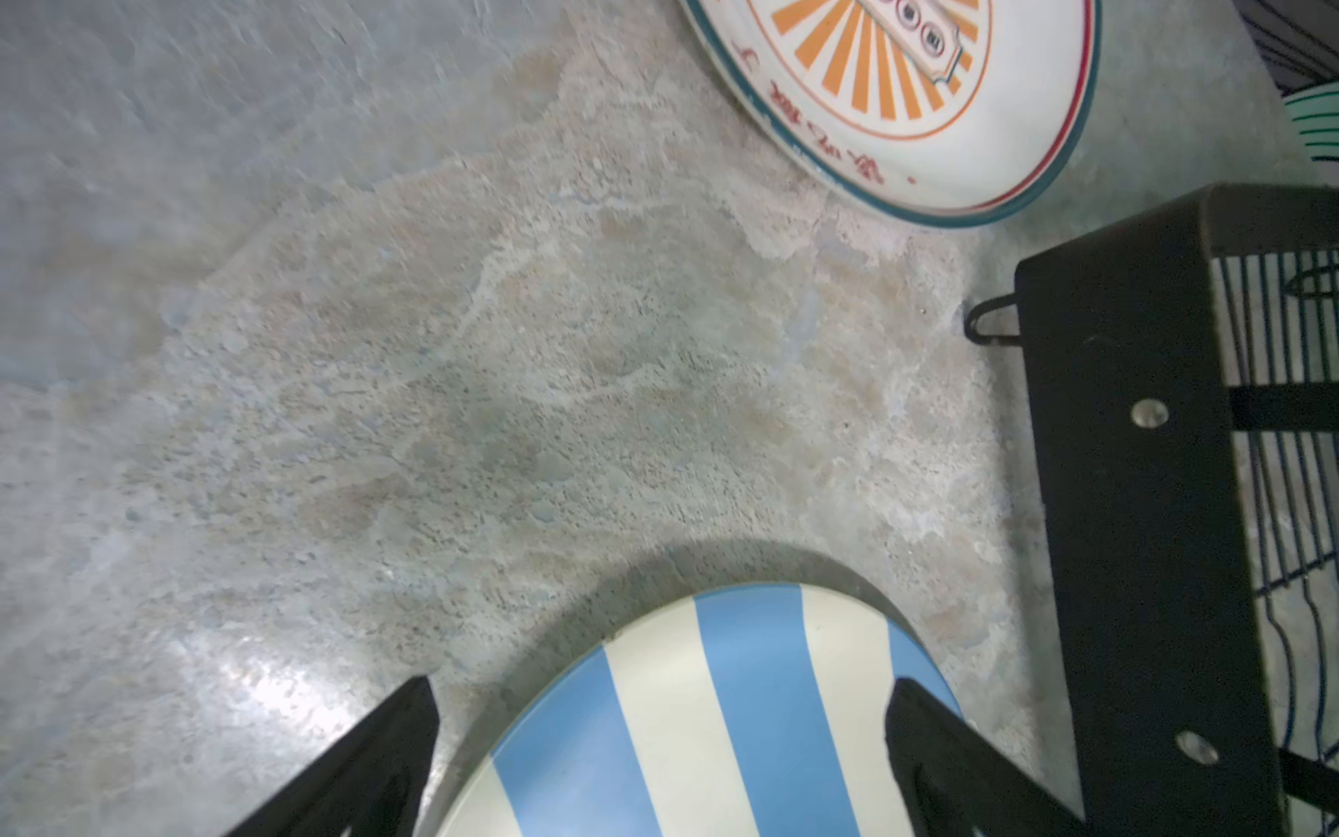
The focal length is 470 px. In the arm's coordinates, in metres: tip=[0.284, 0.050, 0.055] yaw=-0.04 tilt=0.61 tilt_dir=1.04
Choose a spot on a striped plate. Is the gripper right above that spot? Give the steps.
Striped plate: pixel (708, 727)
Spot straight below the gripper: (603, 621)
Error right in the image ≈ 0.034 m
Error up in the image ≈ -0.034 m
Image right, in the arm's axes = (cos(yaw), sin(yaw)) = (cos(-0.04), sin(-0.04)) = (0.999, -0.040)
Image up, in the arm's axes = (-sin(yaw), cos(yaw)) = (0.040, 0.999)
Move = error right × image right + error up × image up = 0.034 × (0.999, -0.040) + (-0.034) × (0.040, 0.999) = (0.033, -0.035) m
Target = tip + move = (0.284, 0.050) + (0.033, -0.035) = (0.317, 0.015) m
Length of the move = √(0.033² + (-0.035)²) = 0.048 m
Lined up (within 0.02 m)? 0.048 ≥ 0.02, so no
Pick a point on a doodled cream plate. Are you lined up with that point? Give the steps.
Doodled cream plate: pixel (923, 100)
Spot straight below the gripper: (603, 621)
Error right in the image ≈ 0.124 m
Error up in the image ≈ 0.177 m
Image right, in the arm's axes = (cos(yaw), sin(yaw)) = (cos(-0.04), sin(-0.04)) = (0.999, -0.040)
Image up, in the arm's axes = (-sin(yaw), cos(yaw)) = (0.040, 0.999)
Move = error right × image right + error up × image up = 0.124 × (0.999, -0.040) + 0.177 × (0.040, 0.999) = (0.131, 0.172) m
Target = tip + move = (0.284, 0.050) + (0.131, 0.172) = (0.415, 0.222) m
Length of the move = √(0.131² + 0.172²) = 0.216 m
Lined up (within 0.02 m)? 0.216 ≥ 0.02, so no
